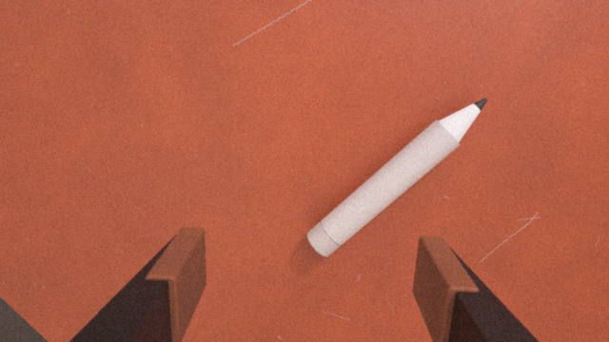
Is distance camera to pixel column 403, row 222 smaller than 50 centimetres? Yes.
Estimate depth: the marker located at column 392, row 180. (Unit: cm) 22.9 centimetres.
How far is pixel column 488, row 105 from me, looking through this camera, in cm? 23.2 centimetres.
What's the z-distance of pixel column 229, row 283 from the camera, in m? 0.274 metres.
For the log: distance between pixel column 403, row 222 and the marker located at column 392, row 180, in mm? 39 millimetres.
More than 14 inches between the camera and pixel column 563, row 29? No.
